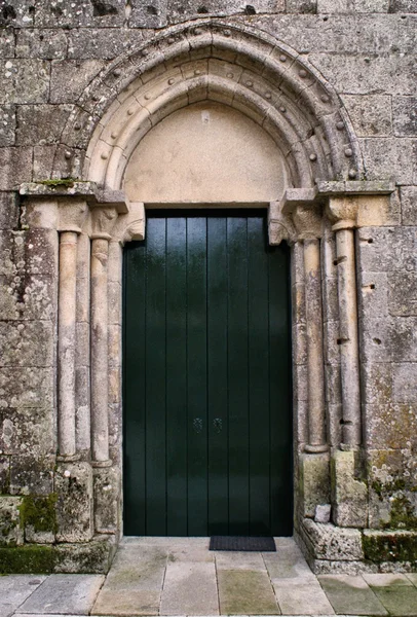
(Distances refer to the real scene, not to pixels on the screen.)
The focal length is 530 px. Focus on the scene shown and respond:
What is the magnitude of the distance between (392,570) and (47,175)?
12.0 ft

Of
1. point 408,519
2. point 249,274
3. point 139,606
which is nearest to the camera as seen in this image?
point 139,606

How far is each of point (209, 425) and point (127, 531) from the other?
1055mm

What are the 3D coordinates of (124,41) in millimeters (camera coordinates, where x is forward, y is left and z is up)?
(3988, 628, 2000)

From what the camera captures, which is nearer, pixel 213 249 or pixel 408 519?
pixel 408 519

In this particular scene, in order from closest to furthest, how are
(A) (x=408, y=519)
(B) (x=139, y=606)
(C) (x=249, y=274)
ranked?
(B) (x=139, y=606)
(A) (x=408, y=519)
(C) (x=249, y=274)

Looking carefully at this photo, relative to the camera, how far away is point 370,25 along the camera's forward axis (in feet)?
13.1

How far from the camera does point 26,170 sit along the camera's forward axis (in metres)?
3.90

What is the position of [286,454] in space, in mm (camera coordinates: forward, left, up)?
(4262, -622, -1165)

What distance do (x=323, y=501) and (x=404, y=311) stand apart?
1499mm

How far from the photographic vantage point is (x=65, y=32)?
400 centimetres

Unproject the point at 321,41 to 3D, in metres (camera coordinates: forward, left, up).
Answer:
(3.99, -0.85, 2.00)

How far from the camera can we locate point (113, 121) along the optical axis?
408 centimetres

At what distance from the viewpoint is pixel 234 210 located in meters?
4.45

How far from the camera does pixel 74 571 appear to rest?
357 centimetres

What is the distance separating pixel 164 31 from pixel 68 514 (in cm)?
357

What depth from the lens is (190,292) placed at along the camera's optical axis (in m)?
4.36

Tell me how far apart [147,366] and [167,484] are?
95cm

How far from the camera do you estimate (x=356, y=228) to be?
3906 mm

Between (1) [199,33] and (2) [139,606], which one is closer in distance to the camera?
(2) [139,606]

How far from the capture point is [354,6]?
4023mm

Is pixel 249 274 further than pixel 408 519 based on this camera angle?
Yes

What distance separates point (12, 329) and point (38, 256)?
0.55 meters
